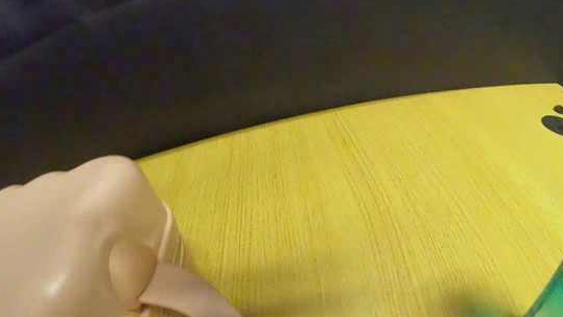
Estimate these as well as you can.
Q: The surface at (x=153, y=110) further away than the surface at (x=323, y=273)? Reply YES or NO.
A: YES.
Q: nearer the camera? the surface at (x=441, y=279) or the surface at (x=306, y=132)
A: The surface at (x=441, y=279).
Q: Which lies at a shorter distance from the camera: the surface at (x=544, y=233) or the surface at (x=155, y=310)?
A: The surface at (x=155, y=310).
